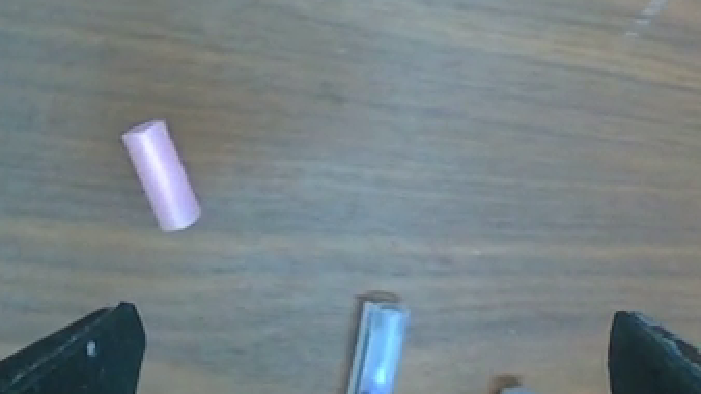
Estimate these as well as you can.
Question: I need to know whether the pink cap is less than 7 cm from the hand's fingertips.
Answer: No

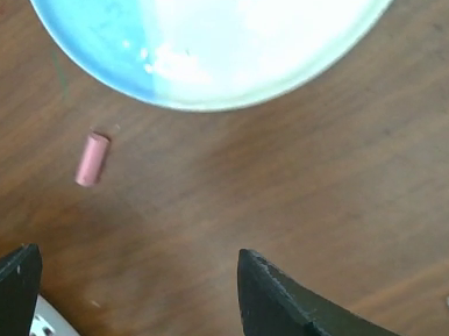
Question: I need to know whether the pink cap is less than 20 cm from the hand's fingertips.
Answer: Yes

